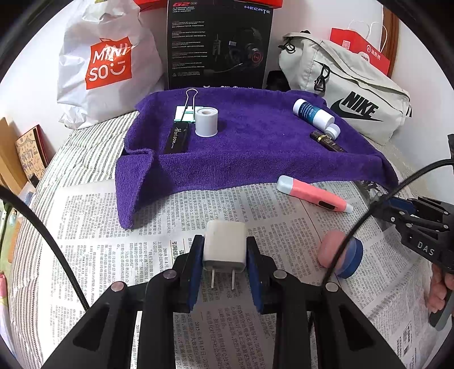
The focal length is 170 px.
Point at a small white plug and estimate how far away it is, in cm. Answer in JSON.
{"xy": [224, 247], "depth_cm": 10.1}
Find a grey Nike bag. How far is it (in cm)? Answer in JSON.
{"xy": [331, 68], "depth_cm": 23.8}
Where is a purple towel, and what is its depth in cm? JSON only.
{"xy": [260, 142], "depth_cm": 21.1}
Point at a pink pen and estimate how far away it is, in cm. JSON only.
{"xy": [290, 186], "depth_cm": 15.4}
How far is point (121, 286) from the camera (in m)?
0.065
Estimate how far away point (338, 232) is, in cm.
11.8
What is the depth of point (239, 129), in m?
0.230
